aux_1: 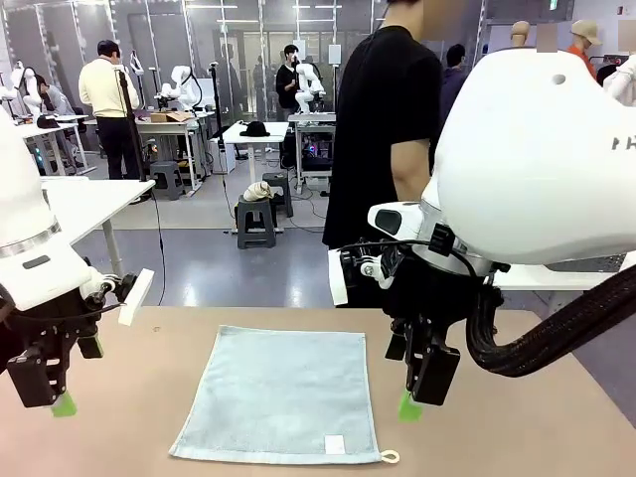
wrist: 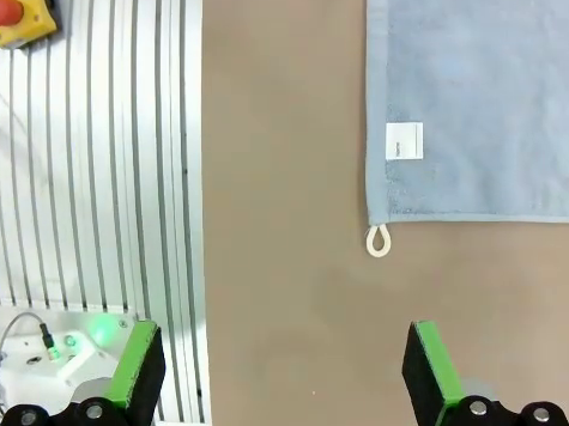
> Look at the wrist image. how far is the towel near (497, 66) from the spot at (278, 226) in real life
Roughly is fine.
My estimate is 0.25 m.
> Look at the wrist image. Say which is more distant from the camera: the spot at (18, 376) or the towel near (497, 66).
The spot at (18, 376) is farther.
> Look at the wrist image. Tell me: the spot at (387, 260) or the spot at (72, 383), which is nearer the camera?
The spot at (387, 260), it seems.
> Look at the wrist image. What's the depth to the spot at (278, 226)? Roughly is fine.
It's roughly 0.37 m from the lens.
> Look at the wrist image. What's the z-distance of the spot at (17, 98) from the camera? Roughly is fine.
Around 0.48 m.
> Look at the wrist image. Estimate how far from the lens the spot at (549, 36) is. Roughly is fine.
0.34 m from the camera.
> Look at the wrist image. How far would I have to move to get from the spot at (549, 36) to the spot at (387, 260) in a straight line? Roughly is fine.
Somewhere around 0.27 m.
